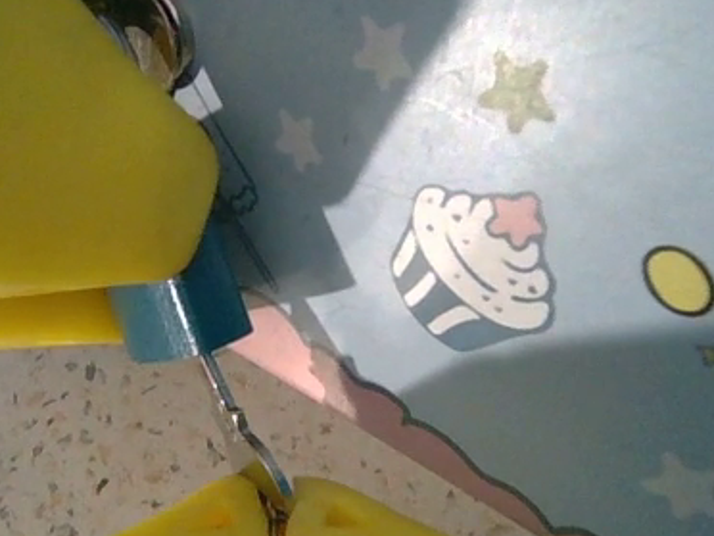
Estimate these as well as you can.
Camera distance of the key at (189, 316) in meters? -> 0.080
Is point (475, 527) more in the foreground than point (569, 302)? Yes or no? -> no
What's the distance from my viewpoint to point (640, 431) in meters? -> 0.080
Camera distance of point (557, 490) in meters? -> 0.089
